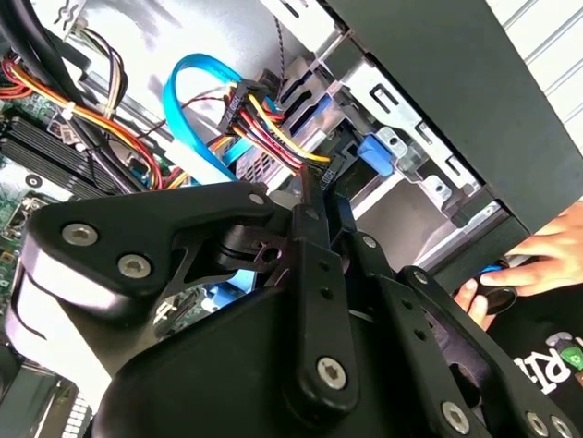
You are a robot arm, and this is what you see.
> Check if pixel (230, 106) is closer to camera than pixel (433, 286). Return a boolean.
false
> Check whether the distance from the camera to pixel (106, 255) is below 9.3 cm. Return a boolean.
true
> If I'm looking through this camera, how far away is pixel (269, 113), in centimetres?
16.2 cm
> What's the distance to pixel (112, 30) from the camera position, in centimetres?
25.5 cm
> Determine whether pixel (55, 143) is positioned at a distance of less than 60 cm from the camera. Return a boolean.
true
